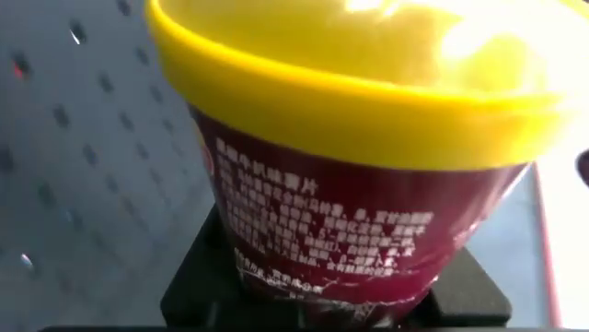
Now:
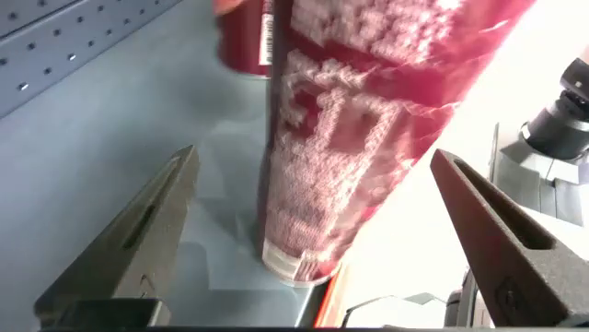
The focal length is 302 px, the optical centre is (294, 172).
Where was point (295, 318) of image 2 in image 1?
out of view
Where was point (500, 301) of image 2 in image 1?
on the gripper
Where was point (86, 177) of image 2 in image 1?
out of view
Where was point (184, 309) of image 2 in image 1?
out of view
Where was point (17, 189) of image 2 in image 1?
out of view
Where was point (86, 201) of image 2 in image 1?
out of view
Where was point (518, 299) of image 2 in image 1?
on the gripper
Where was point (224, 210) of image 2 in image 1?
out of view
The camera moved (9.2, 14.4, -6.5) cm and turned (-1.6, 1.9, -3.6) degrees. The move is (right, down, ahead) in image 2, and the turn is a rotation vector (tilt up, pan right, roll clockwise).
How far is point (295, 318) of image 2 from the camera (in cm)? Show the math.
Same point in image 1: out of view, so can't triangulate
Depth: about 18.3 cm
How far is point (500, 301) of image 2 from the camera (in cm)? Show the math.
Same point in image 1: it moves with the camera, so can't triangulate
Depth: about 8.2 cm
